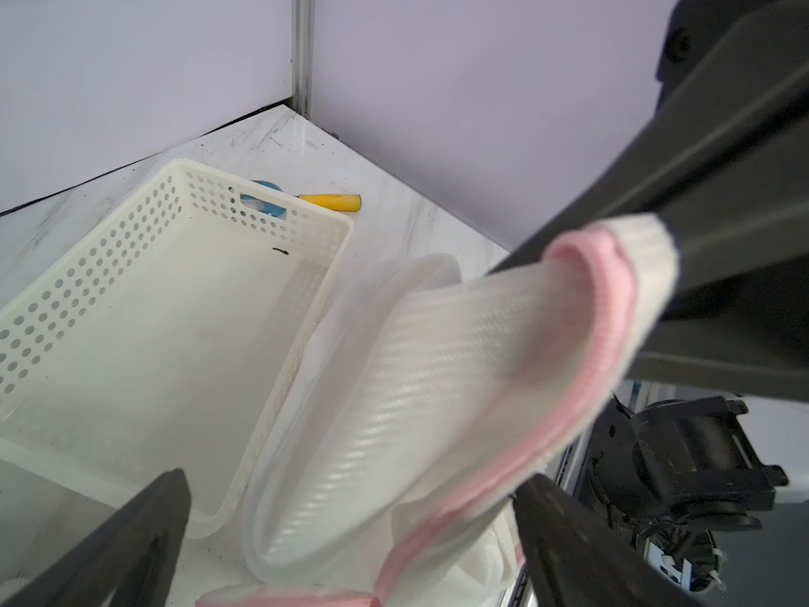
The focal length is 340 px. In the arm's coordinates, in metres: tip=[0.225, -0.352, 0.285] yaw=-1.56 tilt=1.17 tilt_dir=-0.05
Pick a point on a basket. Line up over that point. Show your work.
Basket: pixel (126, 376)
Spot straight below the gripper: (311, 569)
Error right in the image ≈ -0.207 m
Error up in the image ≈ 0.150 m
Image right, in the arm's axes = (cos(yaw), sin(yaw)) = (cos(-1.56), sin(-1.56)) = (0.011, -1.000)
Image up, in the arm's axes = (-sin(yaw), cos(yaw)) = (1.000, 0.011)
Move = error right * image right + error up * image up = -0.207 * (0.011, -1.000) + 0.150 * (1.000, 0.011) = (0.148, 0.209) m
Goal = tip + move = (0.225, -0.352) + (0.148, 0.209) = (0.373, -0.143) m
Length of the move = sqrt(0.148^2 + 0.209^2) = 0.256 m
Already lined up (within 0.02 m)? 0.256 >= 0.02, so no
